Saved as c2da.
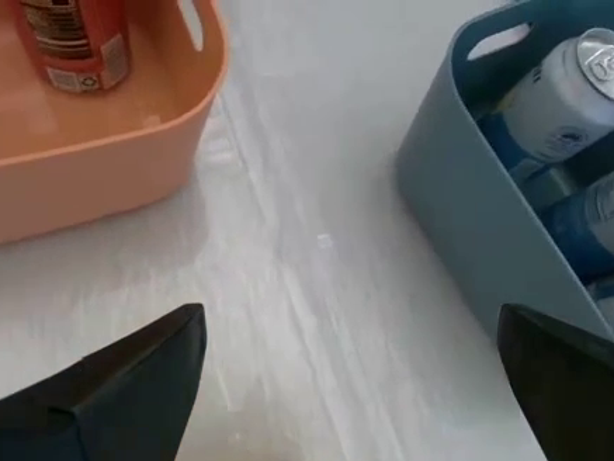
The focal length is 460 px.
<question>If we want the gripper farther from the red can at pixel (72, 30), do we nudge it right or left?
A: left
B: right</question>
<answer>B</answer>
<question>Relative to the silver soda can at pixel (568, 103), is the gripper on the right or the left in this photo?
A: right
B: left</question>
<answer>B</answer>
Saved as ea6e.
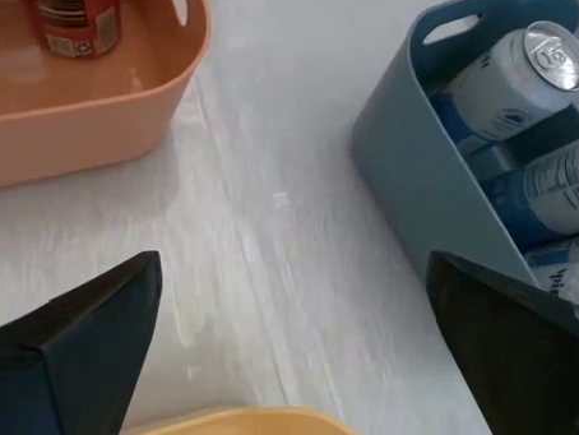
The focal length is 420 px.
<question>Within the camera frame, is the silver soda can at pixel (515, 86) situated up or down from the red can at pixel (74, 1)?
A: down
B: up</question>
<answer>A</answer>
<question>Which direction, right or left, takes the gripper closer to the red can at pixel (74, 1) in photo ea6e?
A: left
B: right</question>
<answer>A</answer>
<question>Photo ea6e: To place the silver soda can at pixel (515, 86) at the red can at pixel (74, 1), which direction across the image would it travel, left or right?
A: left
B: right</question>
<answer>A</answer>
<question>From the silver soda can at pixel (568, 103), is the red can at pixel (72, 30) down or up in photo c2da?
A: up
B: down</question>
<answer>A</answer>
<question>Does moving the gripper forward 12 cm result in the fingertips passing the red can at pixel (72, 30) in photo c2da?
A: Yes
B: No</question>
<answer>B</answer>
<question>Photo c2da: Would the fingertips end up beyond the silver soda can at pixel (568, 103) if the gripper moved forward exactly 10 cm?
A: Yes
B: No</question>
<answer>B</answer>
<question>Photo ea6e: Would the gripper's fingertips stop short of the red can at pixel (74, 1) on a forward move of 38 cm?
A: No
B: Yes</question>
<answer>A</answer>
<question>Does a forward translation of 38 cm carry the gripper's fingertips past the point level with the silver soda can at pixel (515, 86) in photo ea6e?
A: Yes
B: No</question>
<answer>A</answer>
